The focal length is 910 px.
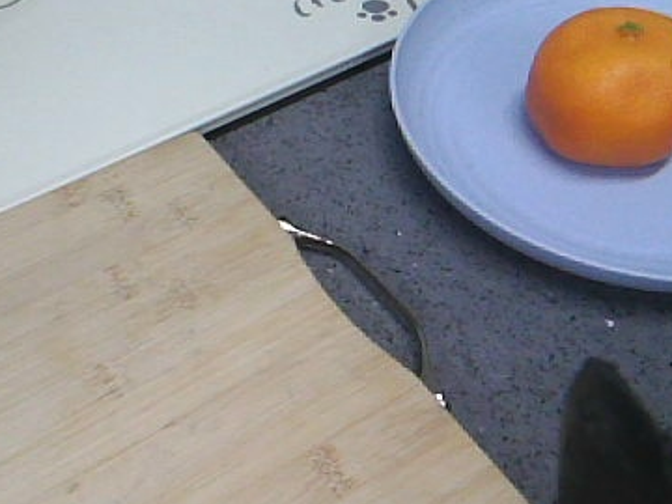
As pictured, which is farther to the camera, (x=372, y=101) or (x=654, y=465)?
(x=372, y=101)

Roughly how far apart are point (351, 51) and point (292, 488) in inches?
9.36

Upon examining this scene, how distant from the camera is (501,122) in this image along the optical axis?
1.459ft

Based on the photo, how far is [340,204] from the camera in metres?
0.413

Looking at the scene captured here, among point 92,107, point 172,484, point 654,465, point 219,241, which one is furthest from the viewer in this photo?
point 92,107

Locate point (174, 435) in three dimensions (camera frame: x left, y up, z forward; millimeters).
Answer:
(57, -64, 317)

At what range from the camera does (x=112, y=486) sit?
11.96 inches

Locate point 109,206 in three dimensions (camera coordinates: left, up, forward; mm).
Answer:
(97, 20, 385)

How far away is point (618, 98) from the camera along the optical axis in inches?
15.16

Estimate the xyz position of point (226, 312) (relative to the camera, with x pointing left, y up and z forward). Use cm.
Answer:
(4.2, -2.4, 35.2)

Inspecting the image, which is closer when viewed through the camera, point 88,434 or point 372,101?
point 88,434

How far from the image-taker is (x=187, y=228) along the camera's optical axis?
37.9 centimetres

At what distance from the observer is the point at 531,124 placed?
0.446 m

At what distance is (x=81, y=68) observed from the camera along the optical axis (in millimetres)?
463

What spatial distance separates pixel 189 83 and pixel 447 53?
13.0 centimetres

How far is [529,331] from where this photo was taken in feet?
1.218

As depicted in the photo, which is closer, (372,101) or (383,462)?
(383,462)

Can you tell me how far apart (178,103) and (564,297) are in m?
0.205

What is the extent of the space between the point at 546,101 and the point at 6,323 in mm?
242

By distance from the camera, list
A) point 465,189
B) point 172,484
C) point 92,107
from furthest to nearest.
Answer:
point 92,107
point 465,189
point 172,484

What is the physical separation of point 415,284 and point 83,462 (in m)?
0.153

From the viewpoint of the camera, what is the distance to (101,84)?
17.93 inches

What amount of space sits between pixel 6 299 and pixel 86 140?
10.6cm
